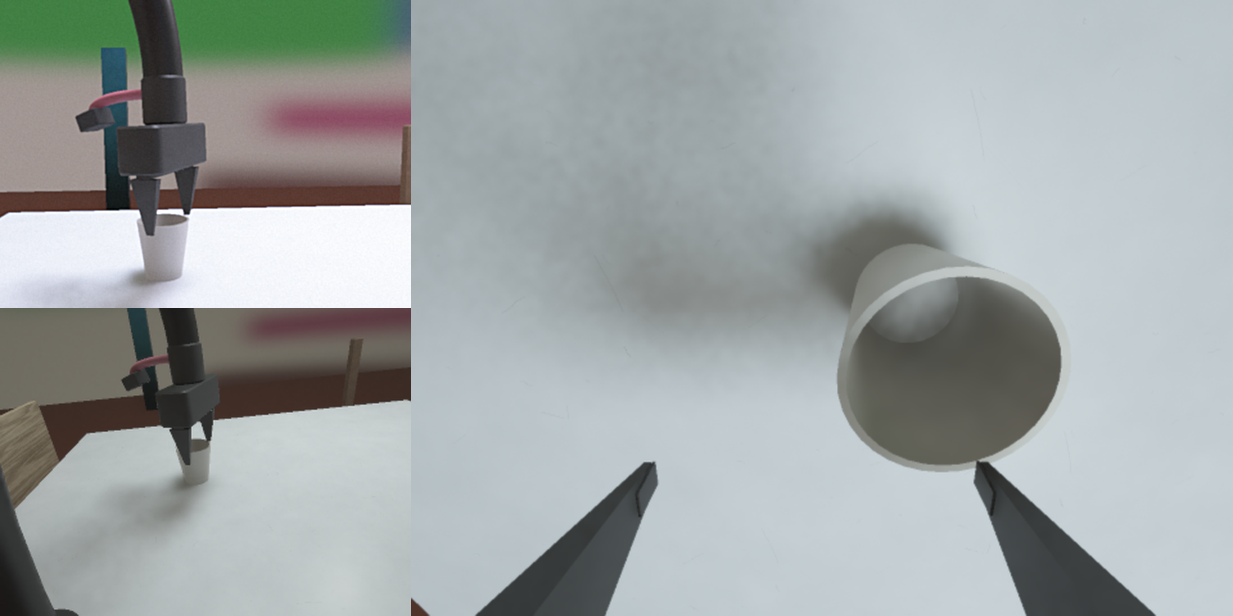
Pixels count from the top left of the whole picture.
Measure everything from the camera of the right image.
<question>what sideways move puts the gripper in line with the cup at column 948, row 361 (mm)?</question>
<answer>60 to the right</answer>
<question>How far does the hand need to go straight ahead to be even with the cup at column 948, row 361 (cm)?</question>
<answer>6.0</answer>
